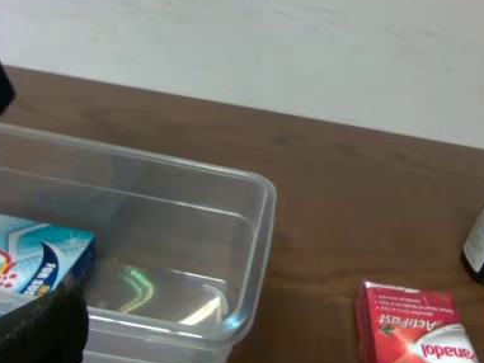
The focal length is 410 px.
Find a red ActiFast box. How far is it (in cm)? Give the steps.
Position in the image: (418, 359)
Edges: (360, 340), (469, 340)
Apparent size = 469 - 360 = 109 px
True size: about 6.9 cm
Depth = focal length * true size / apparent size = 410 * 6.9 / 109 = 26.0 cm
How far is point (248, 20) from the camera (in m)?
0.548
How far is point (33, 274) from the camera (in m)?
0.256
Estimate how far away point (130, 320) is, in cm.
17.3
